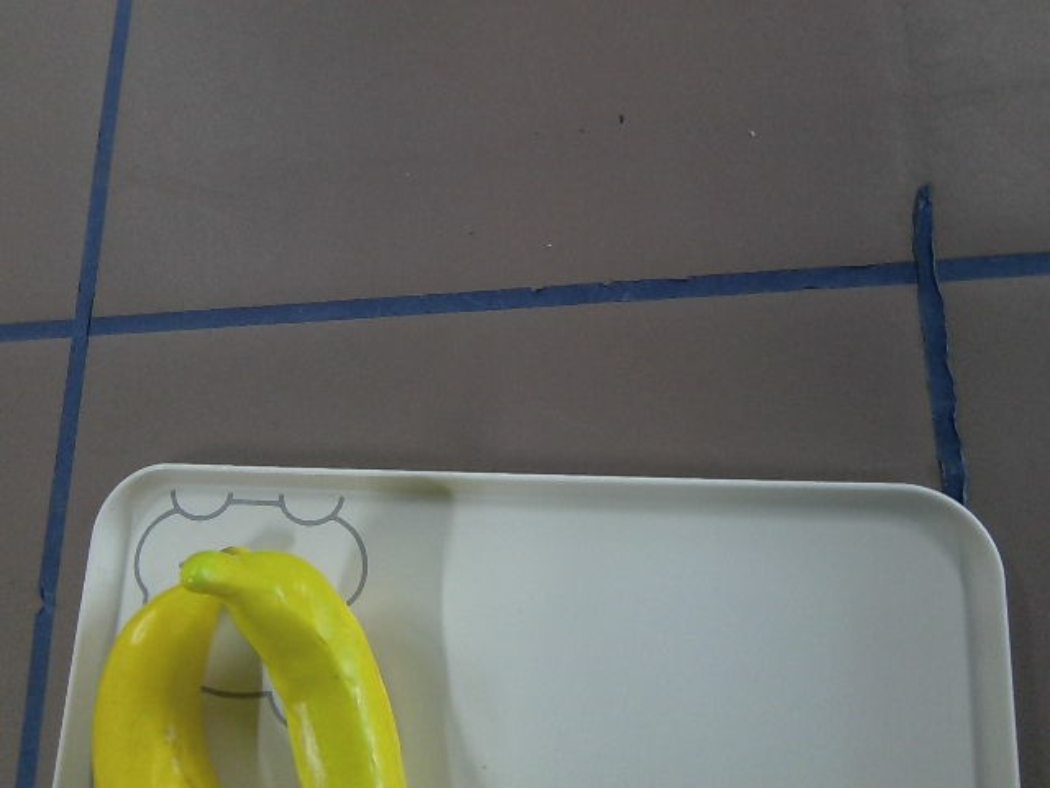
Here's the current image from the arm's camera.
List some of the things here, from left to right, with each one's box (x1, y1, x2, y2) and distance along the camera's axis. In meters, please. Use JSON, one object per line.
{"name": "white tray", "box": [54, 465, 1019, 788], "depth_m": 0.318}
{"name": "yellow banana", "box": [92, 586, 221, 788], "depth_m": 0.302}
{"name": "yellow banana", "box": [182, 548, 407, 788], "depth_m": 0.289}

